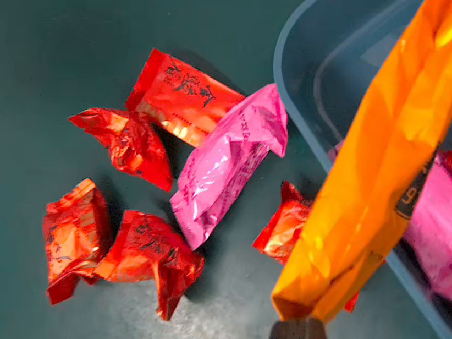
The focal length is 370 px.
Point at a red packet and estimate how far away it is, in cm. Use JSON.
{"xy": [185, 99], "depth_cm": 31.4}
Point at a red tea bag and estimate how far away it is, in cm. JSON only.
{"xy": [148, 253], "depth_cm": 26.3}
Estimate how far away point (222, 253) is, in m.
0.300
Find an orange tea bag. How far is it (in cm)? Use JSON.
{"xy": [328, 272], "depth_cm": 9.0}
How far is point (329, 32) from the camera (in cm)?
28.2
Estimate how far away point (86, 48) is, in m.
0.385
